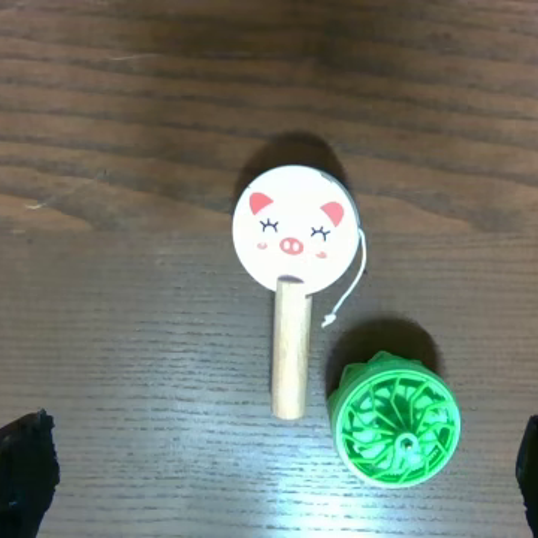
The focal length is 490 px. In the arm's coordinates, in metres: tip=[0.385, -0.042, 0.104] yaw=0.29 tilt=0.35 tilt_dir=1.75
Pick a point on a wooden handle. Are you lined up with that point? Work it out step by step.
Wooden handle: at (295, 305)
Where the gripper would land: (266, 319)
Error right in the image ≈ 0.011 m
Error up in the image ≈ 0.009 m
Image right, in the arm's axes = (cos(yaw), sin(yaw)) = (cos(0.29), sin(0.29)) = (0.958, 0.286)
Image up, in the arm's axes = (-sin(yaw), cos(yaw)) = (-0.286, 0.958)
Move = error right × image right + error up × image up = 0.011 × (0.958, 0.286) + 0.009 × (-0.286, 0.958) = (0.008, 0.012) m
Target = tip + move = (0.385, -0.042) + (0.008, 0.012) = (0.393, -0.030) m
Distance to move = √(0.008² + 0.012²) = 0.014 m
Lined up (within 0.02 m)? 0.014 < 0.02, so yes
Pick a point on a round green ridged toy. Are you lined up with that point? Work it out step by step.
Round green ridged toy: at (393, 410)
Where the gripper would land: (266, 319)
Error right in the image ≈ 0.050 m
Error up in the image ≈ -0.031 m
Image right, in the arm's axes = (cos(yaw), sin(yaw)) = (cos(0.29), sin(0.29)) = (0.958, 0.286)
Image up, in the arm's axes = (-sin(yaw), cos(yaw)) = (-0.286, 0.958)
Move = error right × image right + error up × image up = 0.050 × (0.958, 0.286) + (-0.031) × (-0.286, 0.958) = (0.057, -0.015) m
Target = tip + move = (0.385, -0.042) + (0.057, -0.015) = (0.442, -0.057) m
Distance to move = √(0.057² + (-0.015)²) = 0.059 m
Lined up (within 0.02 m)? 0.059 ≥ 0.02, so no
